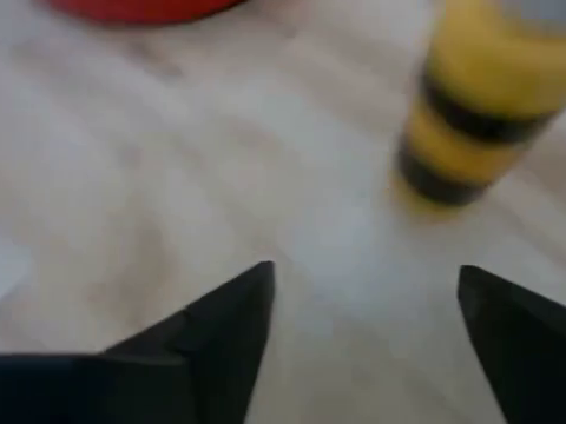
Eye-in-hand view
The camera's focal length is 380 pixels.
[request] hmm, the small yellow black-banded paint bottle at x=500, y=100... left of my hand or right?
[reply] right
